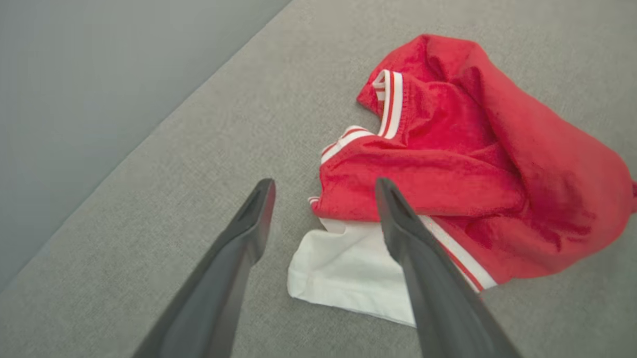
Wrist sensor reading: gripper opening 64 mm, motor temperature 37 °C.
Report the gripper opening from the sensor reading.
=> 64 mm
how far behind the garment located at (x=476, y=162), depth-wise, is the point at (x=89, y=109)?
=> roughly 19 centimeters
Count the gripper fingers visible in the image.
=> There are two gripper fingers visible.
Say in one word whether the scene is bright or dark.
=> Bright
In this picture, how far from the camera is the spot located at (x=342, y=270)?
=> roughly 20 centimeters
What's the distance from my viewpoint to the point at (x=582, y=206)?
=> roughly 15 centimeters
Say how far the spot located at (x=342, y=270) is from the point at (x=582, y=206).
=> roughly 16 centimeters
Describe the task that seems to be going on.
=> The gripper seems to be about to pick up or fold a crumpled garment.
